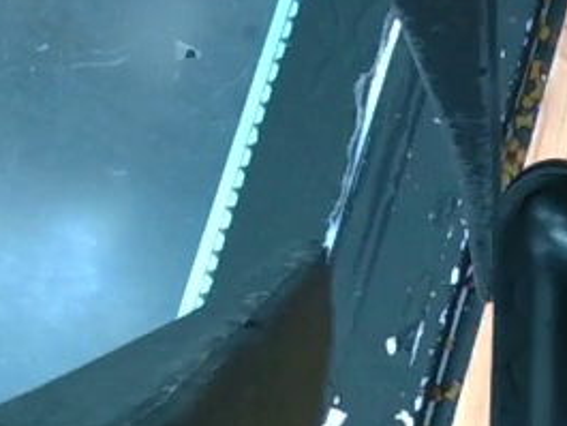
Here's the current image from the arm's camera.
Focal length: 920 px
Camera-wise, the point at (377, 95) or the point at (58, 142), which is closer?
Answer:
point at (377, 95)
How far into the scene is the point at (249, 159), counting from the camera in centimeters? Number only.
Answer:
46.2
How far off is the point at (11, 287) from whoever took this picture in centimeters? Number only.
Answer:
51.4
How far from the camera would you say the point at (52, 90) is in centimeters? Number only.
Answer:
51.9
What's the camera depth reading for the point at (56, 114) in centimeters? Number only.
Answer:
51.6
How far is it from the point at (52, 90) over to the point at (11, 287) in centimeters? Number only.
Answer:
10.3
